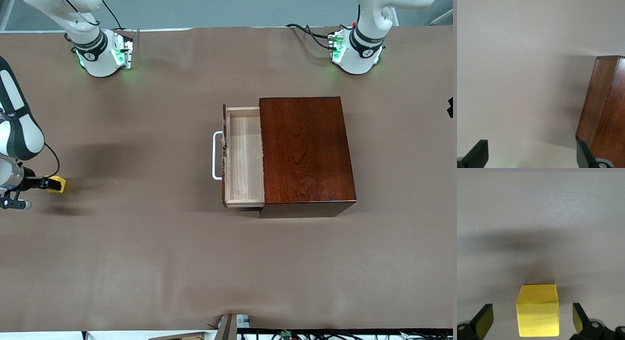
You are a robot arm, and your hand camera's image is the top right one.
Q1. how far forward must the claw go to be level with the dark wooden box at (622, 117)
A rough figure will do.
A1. 24 centimeters

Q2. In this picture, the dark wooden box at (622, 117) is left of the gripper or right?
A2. Right

